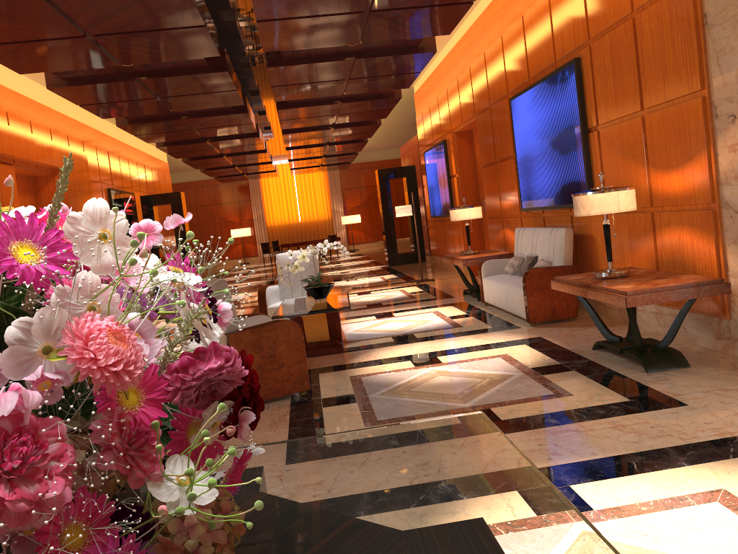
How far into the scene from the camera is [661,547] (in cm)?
224

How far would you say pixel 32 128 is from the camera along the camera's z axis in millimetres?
10120

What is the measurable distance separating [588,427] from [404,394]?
4.68ft

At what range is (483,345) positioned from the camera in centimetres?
584

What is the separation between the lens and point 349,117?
12450mm

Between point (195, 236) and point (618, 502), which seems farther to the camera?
point (195, 236)

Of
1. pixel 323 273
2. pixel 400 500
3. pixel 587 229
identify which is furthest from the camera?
pixel 323 273

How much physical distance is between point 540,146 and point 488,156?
221 cm

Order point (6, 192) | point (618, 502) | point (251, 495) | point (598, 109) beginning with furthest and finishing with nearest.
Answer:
point (6, 192) → point (598, 109) → point (618, 502) → point (251, 495)

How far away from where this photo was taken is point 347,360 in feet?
19.3

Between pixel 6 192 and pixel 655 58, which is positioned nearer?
pixel 655 58

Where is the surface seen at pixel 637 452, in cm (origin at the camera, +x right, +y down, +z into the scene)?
(129, 97, 307)

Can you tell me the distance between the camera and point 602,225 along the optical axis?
244 inches

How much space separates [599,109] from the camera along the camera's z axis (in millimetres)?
5951

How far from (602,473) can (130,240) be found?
274 cm

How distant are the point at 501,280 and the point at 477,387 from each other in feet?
9.88

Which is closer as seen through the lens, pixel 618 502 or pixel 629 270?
pixel 618 502

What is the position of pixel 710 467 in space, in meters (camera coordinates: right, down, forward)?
(1.51, 0.95, 2.83)

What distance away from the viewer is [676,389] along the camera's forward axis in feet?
12.9

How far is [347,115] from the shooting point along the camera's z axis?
1217 centimetres

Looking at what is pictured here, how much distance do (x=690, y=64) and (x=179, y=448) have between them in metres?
4.81

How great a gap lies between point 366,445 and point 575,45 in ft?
18.9

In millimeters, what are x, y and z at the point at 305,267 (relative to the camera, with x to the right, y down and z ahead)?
(-796, 200, 8060)
